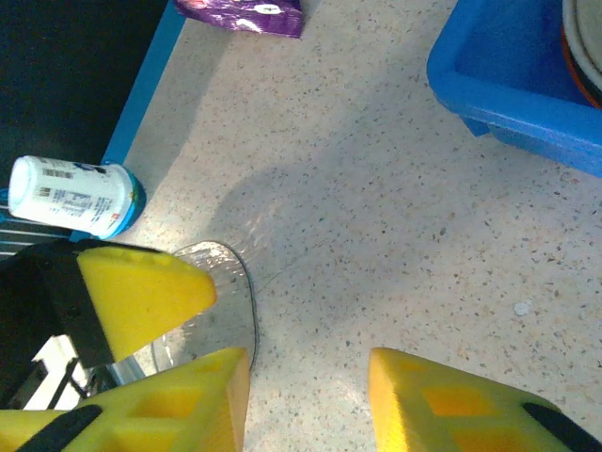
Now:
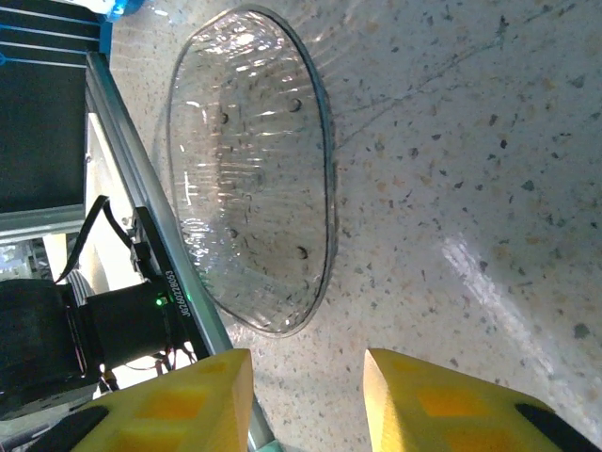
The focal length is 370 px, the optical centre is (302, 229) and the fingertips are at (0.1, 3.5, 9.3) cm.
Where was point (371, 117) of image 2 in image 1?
[268, 281]
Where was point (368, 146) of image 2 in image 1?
[268, 293]
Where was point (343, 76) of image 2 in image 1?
[255, 266]
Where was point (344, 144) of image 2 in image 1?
[258, 293]
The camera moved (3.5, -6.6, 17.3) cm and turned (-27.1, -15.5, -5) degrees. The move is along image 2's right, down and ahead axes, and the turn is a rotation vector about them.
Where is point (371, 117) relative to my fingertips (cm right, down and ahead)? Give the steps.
In image 1: (268, 281)
Lens distortion: small, but the shift is too small to rely on once the turn is undone
Depth by eye ≈ 13.0 cm
Right of the camera = (x − centre x) × depth / focal length = (371 − 302) × 13.0 / 370 = 2.4 cm
Down from the camera = (y − centre y) × depth / focal length = (117 − 229) × 13.0 / 370 = -3.9 cm
Offset = (right, down, depth) − fingertips = (2.4, -3.9, 13.0) − (0.1, 3.5, 9.3) = (2.3, -7.4, 3.7) cm
Would the fingertips close on that exact spot? no
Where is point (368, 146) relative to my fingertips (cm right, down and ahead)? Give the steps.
In image 1: (268, 293)
Lens distortion: small
Without the rotation = (268, 293) rotated by (27.1, 15.5, 5) degrees = (374, 114)
Disparity in y = 114 − 146 = -32 px
Pixels from centre = 114 − 229 = -115 px
Depth = (focal length × move down − pixels from centre × move ahead) / disparity = (370 × (-6.6) − (-115) × 17.3) / (-32) = (-2442 − (-1989.5)) / (-32) = -452.5 / (-32) = 14.1 cm
Right of the camera = (x − centre x) × depth / focal length = (368 − 302) × 14.1 / 370 = 2.5 cm
Down from the camera = (y − centre y) × depth / focal length = (146 − 229) × 14.1 / 370 = -3.2 cm
Offset = (right, down, depth) − fingertips = (2.5, -3.2, 14.1) − (0.1, 3.5, 9.3) = (2.4, -6.7, 4.8) cm
Would the fingertips close on that exact spot? no
